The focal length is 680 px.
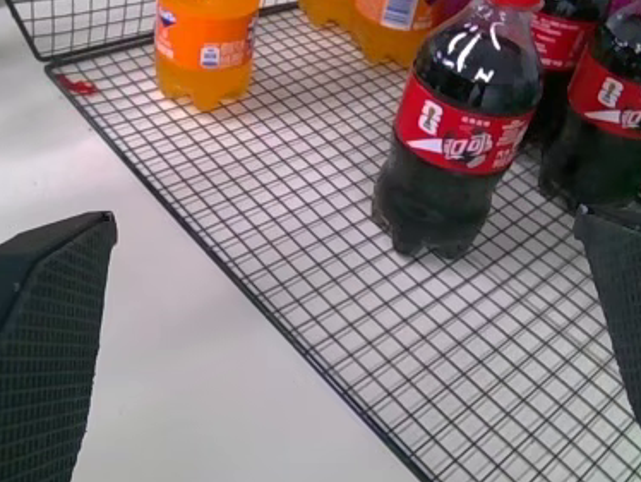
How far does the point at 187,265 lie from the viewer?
33.0 cm

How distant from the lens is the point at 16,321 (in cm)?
6.7

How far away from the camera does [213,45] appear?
383mm

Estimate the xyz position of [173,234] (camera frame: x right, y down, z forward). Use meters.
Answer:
(-0.074, -0.004, 0.342)

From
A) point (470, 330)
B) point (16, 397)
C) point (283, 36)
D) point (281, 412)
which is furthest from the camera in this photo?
point (283, 36)

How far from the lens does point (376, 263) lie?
0.359 meters

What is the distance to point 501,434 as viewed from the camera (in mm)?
300

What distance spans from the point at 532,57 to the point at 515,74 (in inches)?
0.43

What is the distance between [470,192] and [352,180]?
3.65 inches

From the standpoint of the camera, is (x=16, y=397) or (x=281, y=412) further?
(x=281, y=412)

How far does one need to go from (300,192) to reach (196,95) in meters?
0.092

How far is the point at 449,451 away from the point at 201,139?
222 mm

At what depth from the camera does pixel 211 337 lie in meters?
0.303

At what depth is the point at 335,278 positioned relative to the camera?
342 millimetres

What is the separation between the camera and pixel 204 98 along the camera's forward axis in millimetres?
411

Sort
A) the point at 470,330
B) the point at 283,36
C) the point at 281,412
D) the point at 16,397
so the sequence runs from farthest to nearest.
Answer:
1. the point at 283,36
2. the point at 470,330
3. the point at 281,412
4. the point at 16,397

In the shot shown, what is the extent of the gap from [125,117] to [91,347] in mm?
336

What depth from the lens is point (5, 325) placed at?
6.6 cm

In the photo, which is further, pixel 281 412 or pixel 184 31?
pixel 184 31

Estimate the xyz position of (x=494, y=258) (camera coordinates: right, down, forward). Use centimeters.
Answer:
(9.5, 0.9, 37.9)

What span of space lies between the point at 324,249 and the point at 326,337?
0.057 m

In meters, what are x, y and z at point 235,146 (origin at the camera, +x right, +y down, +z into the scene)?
(-0.051, -0.057, 0.401)

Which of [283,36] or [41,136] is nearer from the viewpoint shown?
[41,136]
